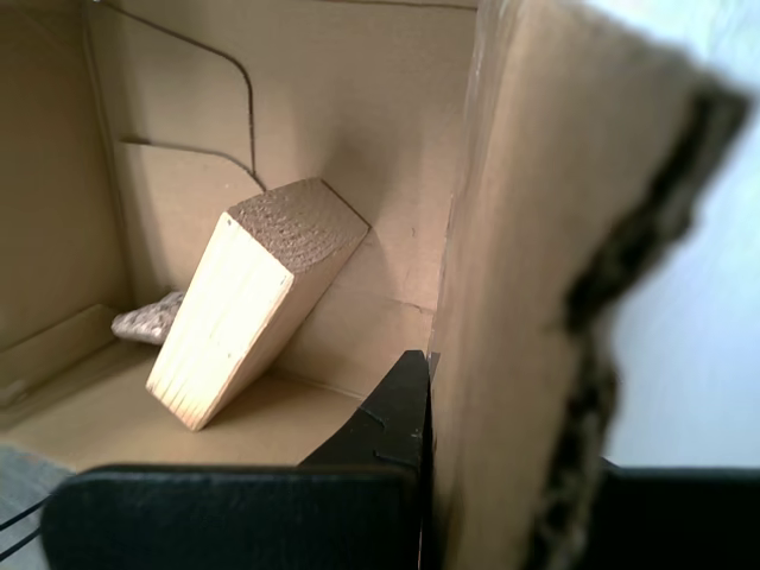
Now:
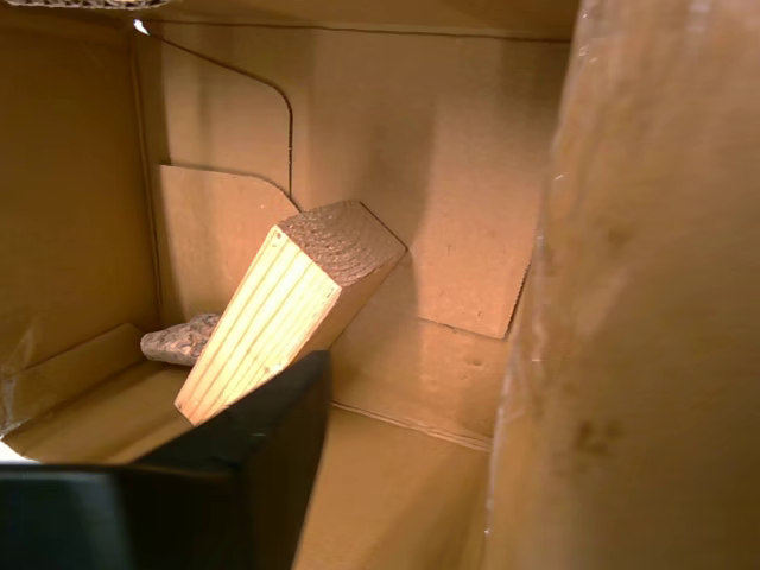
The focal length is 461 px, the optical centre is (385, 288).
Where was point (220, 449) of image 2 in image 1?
on the gripper
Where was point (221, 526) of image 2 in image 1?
on the gripper
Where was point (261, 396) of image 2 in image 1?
on the gripper
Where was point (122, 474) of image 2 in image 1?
on the gripper
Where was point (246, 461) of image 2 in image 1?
on the gripper
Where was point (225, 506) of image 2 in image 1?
on the gripper
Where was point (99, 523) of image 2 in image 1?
on the gripper
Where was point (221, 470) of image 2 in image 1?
on the gripper
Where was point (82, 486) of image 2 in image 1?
on the gripper
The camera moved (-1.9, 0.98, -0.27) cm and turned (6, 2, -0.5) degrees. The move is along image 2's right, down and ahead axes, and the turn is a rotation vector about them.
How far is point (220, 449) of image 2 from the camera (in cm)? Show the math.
Match in image 1: it moves with the camera, so can't triangulate
Depth by eye: about 5.9 cm
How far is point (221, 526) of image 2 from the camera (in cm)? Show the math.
Match in image 1: it moves with the camera, so can't triangulate
Depth by eye: about 4.9 cm
